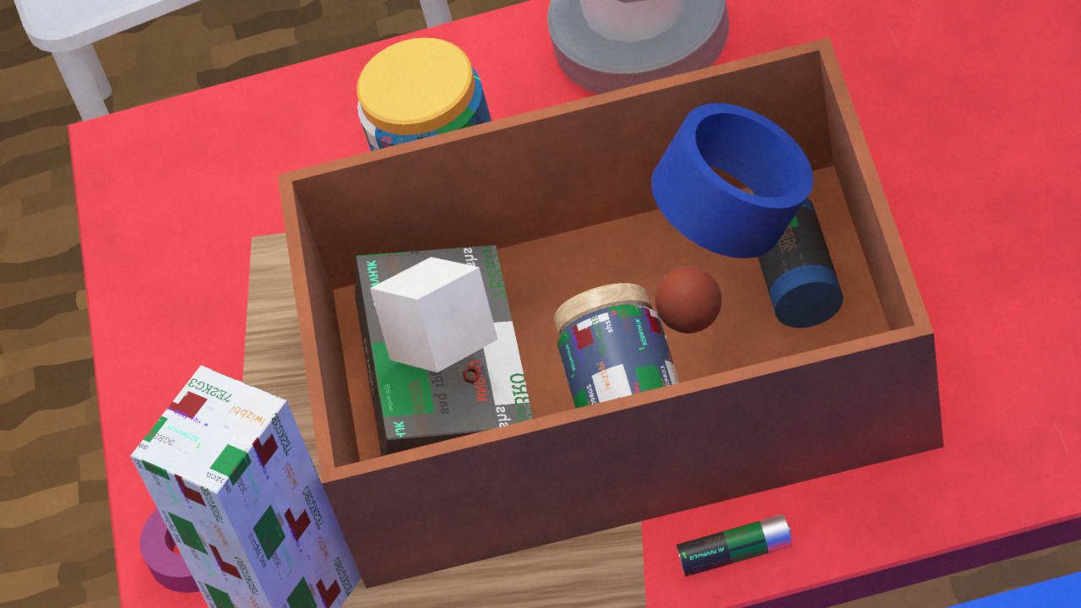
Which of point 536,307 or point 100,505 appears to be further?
point 100,505

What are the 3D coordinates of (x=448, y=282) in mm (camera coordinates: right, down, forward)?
(-58, -14, 1618)

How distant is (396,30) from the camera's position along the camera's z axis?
3159 millimetres

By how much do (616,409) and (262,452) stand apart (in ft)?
0.71

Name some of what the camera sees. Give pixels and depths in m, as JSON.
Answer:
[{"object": "ball", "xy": [688, 300], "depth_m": 1.615}]

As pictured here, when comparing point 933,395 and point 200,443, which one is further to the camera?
point 933,395

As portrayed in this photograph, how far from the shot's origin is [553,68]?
6.219ft

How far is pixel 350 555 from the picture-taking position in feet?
5.31

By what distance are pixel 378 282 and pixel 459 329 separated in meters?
0.10

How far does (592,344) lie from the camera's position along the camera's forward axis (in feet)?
5.27

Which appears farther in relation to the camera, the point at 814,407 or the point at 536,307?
the point at 536,307

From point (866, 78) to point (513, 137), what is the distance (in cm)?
28.7

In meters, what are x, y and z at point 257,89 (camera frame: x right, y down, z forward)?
(-0.215, -0.162, 1.936)

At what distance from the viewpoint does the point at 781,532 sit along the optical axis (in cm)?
158.6

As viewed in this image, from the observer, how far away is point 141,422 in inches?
69.05

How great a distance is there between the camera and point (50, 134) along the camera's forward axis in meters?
3.15

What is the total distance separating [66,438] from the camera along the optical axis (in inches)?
112.07

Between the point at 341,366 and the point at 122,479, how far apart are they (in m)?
0.17
